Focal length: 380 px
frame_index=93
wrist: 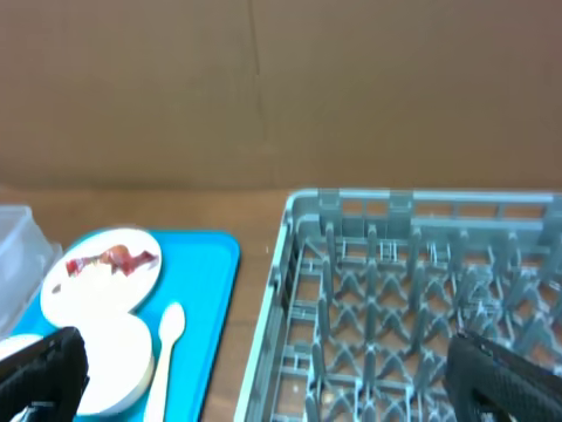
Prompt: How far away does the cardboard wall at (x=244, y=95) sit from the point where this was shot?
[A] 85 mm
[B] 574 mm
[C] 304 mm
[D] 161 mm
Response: [B] 574 mm

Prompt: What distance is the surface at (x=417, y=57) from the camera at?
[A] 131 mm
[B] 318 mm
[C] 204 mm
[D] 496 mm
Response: [D] 496 mm

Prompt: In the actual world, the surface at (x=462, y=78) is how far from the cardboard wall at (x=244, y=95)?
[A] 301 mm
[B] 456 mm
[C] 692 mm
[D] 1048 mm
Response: [A] 301 mm

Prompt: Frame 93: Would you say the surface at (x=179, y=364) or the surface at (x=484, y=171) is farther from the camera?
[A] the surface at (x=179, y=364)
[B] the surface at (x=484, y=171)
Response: [B] the surface at (x=484, y=171)

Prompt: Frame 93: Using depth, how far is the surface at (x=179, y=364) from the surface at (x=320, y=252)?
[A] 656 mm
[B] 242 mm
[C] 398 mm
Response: [B] 242 mm

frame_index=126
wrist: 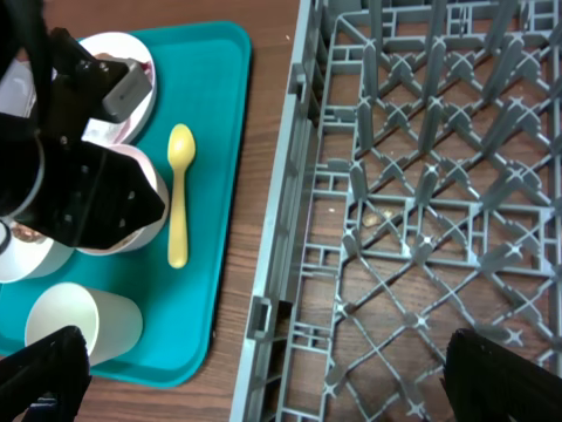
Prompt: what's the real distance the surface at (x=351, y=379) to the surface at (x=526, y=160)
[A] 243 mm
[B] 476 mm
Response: [A] 243 mm

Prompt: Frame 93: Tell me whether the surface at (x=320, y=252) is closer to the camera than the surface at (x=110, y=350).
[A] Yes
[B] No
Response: [B] No

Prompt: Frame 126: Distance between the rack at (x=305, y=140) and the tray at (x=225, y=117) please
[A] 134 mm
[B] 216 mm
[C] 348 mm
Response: [A] 134 mm

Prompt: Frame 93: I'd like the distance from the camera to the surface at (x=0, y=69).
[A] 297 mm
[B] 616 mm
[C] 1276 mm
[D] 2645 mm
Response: [B] 616 mm

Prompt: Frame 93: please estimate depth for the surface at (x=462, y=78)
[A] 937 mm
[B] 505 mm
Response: [B] 505 mm

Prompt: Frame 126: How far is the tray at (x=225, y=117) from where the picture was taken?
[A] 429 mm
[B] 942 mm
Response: [A] 429 mm

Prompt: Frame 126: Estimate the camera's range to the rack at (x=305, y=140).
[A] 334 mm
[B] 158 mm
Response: [A] 334 mm

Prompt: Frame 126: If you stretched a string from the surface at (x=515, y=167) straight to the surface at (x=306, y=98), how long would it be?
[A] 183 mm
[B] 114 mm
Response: [A] 183 mm

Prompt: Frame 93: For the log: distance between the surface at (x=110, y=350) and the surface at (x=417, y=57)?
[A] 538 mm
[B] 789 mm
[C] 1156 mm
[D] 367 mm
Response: [A] 538 mm

